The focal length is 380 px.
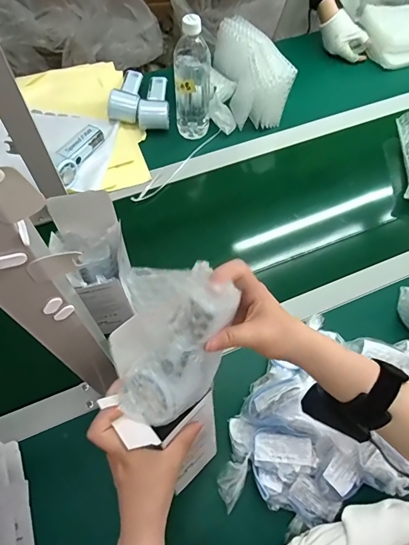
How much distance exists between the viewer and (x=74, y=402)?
1.776 feet

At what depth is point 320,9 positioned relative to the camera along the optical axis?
0.89 meters

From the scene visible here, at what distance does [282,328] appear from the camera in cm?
32.8

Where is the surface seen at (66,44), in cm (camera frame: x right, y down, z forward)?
(-52.8, -87.3, 145.7)

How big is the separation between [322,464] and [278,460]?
5.4cm

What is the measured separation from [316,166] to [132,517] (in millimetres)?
938

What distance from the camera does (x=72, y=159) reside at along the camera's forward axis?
2.307 feet

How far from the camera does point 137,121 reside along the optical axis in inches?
30.55

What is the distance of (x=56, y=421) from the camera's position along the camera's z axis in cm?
52.6

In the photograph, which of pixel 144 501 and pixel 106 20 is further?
pixel 106 20

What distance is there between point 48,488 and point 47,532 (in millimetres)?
49

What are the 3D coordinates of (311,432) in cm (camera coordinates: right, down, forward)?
(13.4, 20.1, 47.7)

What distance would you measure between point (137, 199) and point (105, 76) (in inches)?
12.48

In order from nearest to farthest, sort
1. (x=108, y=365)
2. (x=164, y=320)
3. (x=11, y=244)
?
(x=11, y=244), (x=164, y=320), (x=108, y=365)

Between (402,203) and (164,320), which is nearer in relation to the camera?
(164,320)

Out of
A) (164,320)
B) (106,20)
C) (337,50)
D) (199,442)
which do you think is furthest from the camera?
(106,20)

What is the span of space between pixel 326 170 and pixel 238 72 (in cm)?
38.2

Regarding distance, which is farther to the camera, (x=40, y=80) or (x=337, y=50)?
(x=337, y=50)

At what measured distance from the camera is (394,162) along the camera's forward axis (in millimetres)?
817

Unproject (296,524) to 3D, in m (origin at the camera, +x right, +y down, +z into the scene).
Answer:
(0.113, 0.309, 0.465)

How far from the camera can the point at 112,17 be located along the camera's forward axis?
1346 mm

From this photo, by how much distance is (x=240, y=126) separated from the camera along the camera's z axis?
797 millimetres

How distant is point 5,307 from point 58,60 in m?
1.65
